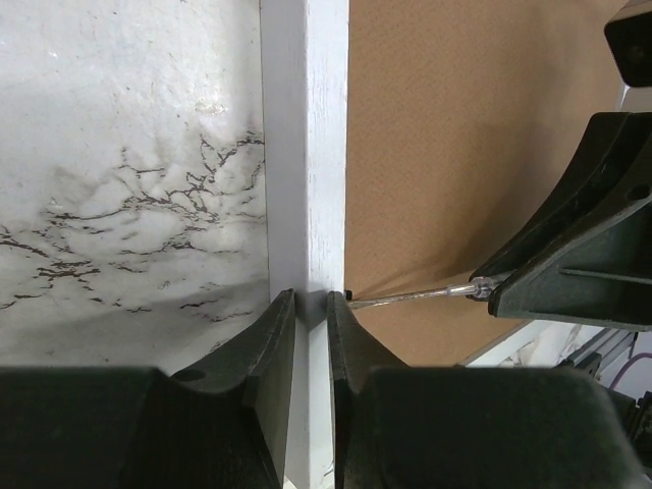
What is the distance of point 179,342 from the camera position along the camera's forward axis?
0.14 metres

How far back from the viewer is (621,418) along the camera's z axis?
0.44m

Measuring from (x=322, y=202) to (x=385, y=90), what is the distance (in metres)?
0.06

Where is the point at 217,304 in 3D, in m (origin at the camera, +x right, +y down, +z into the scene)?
(-0.042, 0.020, 0.149)

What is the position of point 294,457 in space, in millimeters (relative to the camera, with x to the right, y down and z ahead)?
(-15, 88, 167)

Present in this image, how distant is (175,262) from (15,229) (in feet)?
0.15

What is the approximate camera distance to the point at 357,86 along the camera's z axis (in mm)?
152

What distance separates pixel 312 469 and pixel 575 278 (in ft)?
0.47

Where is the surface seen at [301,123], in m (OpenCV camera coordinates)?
(-0.009, -0.040, 0.128)

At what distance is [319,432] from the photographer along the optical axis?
0.16 meters

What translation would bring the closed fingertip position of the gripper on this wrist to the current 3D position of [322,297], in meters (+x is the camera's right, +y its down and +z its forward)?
(0.004, -0.001, -0.003)

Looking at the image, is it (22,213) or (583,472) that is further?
(22,213)

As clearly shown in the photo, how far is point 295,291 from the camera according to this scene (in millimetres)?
146

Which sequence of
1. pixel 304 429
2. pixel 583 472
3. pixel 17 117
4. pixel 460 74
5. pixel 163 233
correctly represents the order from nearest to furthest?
pixel 583 472
pixel 17 117
pixel 163 233
pixel 304 429
pixel 460 74

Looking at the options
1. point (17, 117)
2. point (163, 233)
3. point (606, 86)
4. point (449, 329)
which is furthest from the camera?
point (606, 86)

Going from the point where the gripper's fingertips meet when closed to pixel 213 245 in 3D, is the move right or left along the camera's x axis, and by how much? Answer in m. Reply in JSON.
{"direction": "left", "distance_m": 0.035}

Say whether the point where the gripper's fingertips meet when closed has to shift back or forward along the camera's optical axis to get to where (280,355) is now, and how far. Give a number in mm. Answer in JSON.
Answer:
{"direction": "back", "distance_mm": 50}

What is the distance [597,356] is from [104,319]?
0.63 m

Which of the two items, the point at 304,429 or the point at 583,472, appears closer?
the point at 583,472

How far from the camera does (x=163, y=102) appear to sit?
0.12 meters

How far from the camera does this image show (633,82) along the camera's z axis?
0.21 m

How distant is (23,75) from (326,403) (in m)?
0.14

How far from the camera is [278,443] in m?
0.10

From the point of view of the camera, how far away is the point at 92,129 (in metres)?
0.11

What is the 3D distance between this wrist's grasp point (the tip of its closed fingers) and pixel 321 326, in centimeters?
1.1

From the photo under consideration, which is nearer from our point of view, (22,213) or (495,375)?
(495,375)

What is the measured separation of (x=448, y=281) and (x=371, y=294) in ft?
0.20
